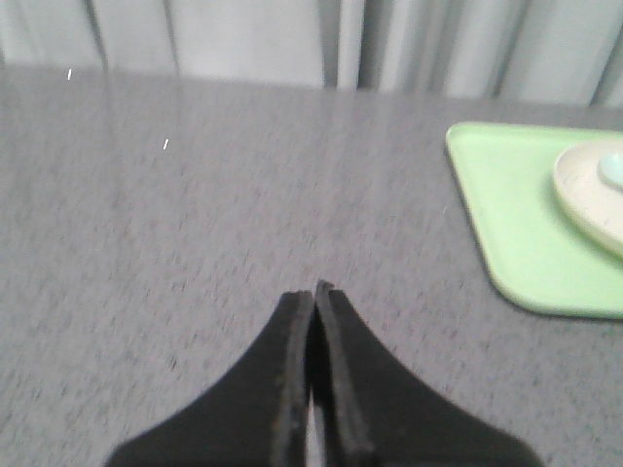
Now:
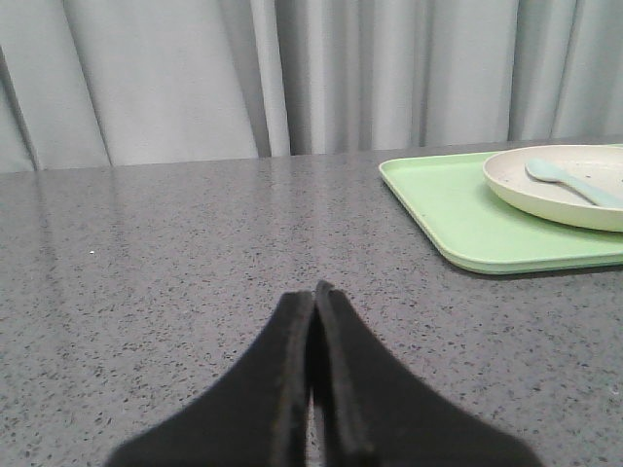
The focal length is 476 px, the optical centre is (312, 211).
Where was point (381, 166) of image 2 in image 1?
[448, 132]
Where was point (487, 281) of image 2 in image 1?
[527, 314]
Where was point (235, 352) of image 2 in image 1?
hidden
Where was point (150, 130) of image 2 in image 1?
[218, 43]
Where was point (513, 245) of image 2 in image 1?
[563, 273]
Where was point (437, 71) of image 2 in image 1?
[536, 17]
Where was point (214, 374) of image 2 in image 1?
hidden
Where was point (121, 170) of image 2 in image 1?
[186, 82]
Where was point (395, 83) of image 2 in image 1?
[486, 27]
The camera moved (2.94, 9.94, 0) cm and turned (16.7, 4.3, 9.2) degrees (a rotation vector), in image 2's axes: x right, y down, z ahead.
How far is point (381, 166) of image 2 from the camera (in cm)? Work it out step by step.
Same point in image 1: (448, 132)
Lens distortion: small
With the camera's turn undone = (448, 132) rotated by (-16.7, -4.3, -9.2) degrees = (406, 254)
Shift in y = 254 - 166 = 88 px
Pixels from centre = 254 - 211 = 43 px
Depth = (focal length * move down - pixels from centre * move ahead) / shift = (476 * 9.94 - 43 * 0) / 88 = (4731.44 - 0) / 88 = 4731.44 / 88 = 53.8 cm
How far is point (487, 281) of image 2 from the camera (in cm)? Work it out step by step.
Same point in image 1: (527, 314)
Lens distortion: small
With the camera's turn undone = (527, 314) rotated by (-16.7, -4.3, -9.2) degrees = (530, 429)
Shift in y = 429 - 281 = 148 px
Pixels from centre = 429 - 211 = 218 px
Depth = (focal length * move down - pixels from centre * move ahead) / shift = (476 * 9.94 - 218 * 0) / 148 = (4731.44 - 0) / 148 = 4731.44 / 148 = 32.0 cm
